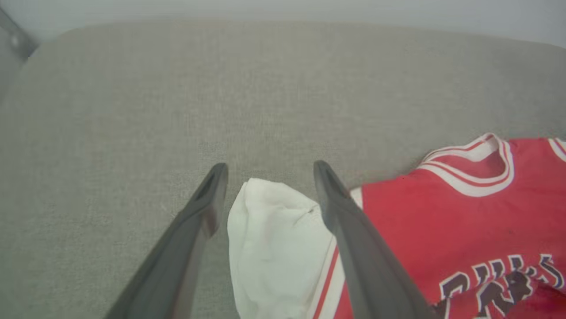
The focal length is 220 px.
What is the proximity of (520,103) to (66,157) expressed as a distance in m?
0.666

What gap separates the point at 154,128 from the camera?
0.254m

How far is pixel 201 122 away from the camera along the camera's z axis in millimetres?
263

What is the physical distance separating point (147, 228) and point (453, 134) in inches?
15.12

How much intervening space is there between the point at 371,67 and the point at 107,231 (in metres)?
0.404

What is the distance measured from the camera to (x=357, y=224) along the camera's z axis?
71 millimetres

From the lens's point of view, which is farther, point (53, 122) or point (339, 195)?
point (53, 122)

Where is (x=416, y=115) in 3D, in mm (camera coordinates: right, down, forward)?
(188, -52, 301)

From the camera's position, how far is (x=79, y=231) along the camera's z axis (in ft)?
0.645

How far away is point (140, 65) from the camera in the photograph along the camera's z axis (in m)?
0.311

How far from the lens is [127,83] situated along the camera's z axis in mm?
291

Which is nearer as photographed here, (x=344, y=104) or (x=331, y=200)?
(x=331, y=200)

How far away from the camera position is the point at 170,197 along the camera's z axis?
21.7cm

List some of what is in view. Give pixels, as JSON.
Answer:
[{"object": "dark metal bar", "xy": [15, 37]}]

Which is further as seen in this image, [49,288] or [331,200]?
[49,288]

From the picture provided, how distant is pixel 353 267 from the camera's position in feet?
0.203

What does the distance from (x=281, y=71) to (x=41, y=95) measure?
33.2 centimetres

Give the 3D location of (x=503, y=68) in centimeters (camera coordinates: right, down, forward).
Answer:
(43.7, -16.6, 40.5)
